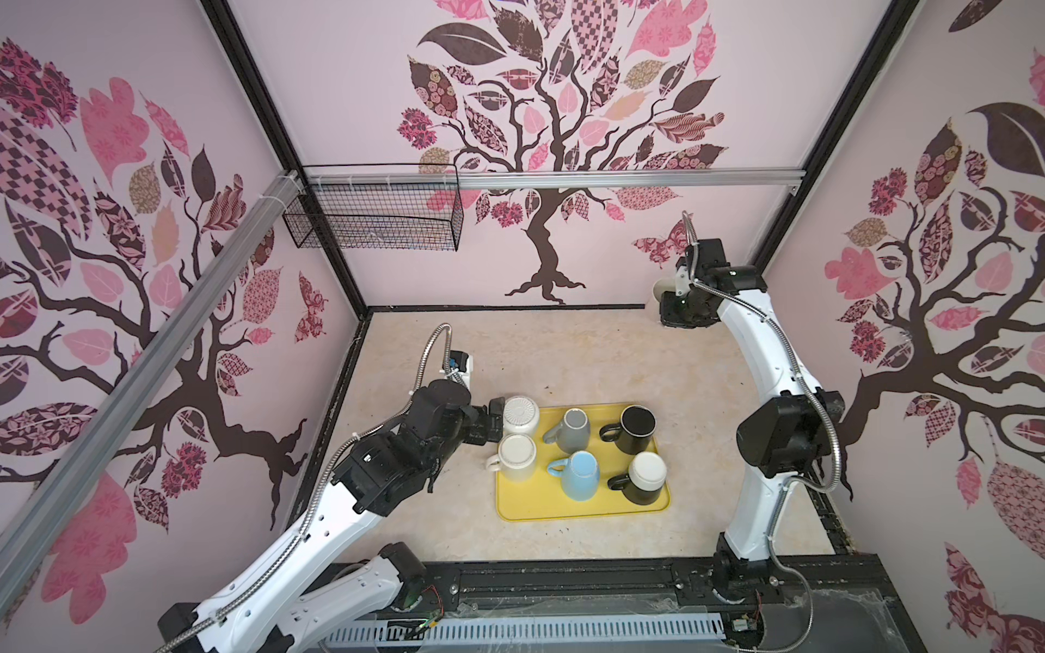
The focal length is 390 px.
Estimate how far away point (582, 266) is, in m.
1.194
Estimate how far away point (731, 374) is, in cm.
107.6
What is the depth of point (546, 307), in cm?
124.6
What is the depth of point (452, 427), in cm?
49.9
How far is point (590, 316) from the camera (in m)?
1.227
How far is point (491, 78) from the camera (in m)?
0.792
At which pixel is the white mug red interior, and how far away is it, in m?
(515, 453), 0.851 m
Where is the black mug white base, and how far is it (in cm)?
(643, 484), 79.7 cm
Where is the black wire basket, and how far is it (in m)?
(360, 202), 0.960 m
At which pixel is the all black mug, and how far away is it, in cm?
(633, 433), 86.1 cm
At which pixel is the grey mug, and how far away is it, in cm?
(572, 436), 86.8 cm
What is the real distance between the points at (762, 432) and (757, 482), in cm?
9.8
